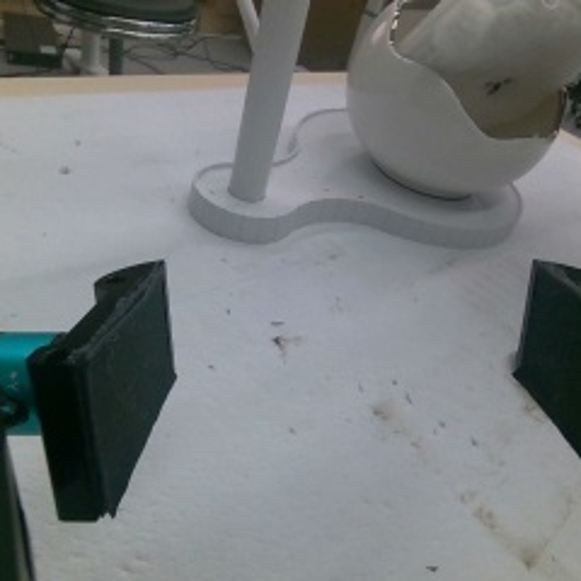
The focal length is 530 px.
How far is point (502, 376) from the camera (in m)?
0.245
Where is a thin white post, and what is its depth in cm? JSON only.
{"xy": [262, 117], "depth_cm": 25.6}
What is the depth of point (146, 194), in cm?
28.5
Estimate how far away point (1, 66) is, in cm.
178.9
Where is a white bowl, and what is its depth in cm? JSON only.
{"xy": [434, 151], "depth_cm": 30.2}
